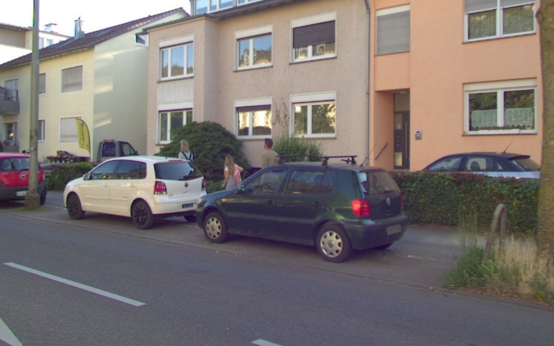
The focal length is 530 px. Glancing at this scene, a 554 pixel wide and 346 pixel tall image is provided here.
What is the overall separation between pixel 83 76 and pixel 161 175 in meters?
24.0

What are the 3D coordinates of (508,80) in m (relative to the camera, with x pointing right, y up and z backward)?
(7.28, 2.87, -17.08)

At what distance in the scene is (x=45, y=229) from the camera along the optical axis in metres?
10.6

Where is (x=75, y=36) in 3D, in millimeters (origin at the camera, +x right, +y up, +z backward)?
(-15268, 9996, -38532)

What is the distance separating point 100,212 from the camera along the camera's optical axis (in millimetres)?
11514

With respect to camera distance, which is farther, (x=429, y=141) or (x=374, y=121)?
(x=374, y=121)

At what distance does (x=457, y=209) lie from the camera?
10642mm

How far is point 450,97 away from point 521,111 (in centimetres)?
216

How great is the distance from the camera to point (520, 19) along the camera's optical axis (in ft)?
55.9

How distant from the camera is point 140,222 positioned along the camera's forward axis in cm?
1073

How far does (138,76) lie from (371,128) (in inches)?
760

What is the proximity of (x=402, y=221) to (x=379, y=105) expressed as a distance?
12.5m

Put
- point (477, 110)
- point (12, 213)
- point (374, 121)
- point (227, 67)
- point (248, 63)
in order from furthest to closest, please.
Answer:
1. point (248, 63)
2. point (227, 67)
3. point (374, 121)
4. point (477, 110)
5. point (12, 213)

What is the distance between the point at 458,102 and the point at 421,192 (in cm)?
788

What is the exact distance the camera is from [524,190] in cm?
998

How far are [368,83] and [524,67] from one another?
5.28 metres

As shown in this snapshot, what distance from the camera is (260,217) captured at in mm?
8489

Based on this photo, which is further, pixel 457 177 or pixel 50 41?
pixel 50 41

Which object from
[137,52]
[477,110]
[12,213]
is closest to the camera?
[12,213]

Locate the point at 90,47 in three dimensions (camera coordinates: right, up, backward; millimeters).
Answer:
(-11236, 7333, -30655)

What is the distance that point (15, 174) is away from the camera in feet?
46.9

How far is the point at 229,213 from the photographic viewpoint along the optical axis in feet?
29.2

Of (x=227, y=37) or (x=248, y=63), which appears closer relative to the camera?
(x=227, y=37)
